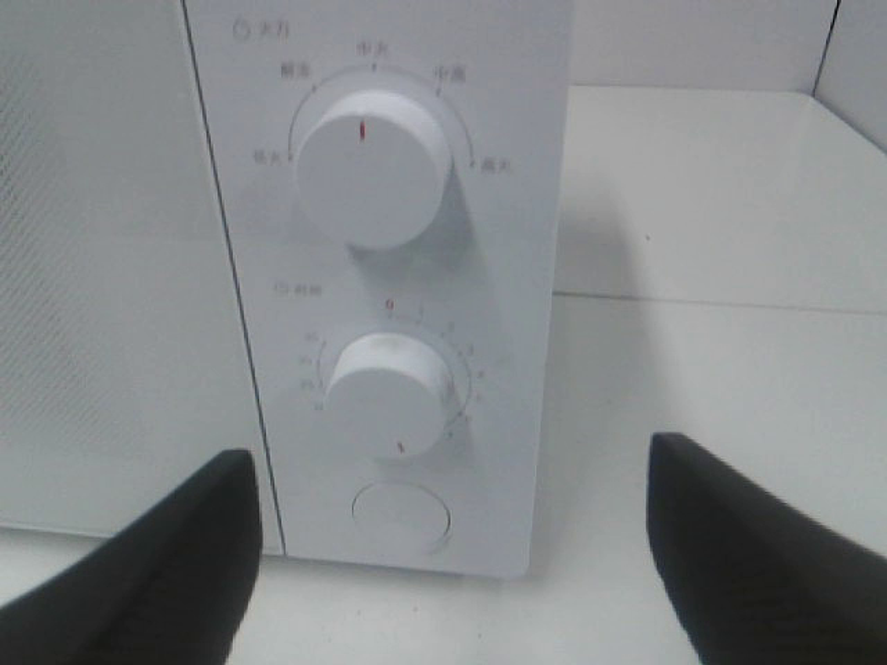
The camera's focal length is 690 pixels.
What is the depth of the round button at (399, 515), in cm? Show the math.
Physical span ≈ 3.5 cm
Endpoints: (354, 500), (448, 531)
Span in the image = sqrt((448 - 354)^2 + (531 - 500)^2) = 99 px
Depth = focal length * physical span / span in the image = 690 * 3.5 / 99 = 24.4 cm
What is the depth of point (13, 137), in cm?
18.6
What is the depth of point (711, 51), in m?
0.873
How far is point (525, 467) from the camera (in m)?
0.227
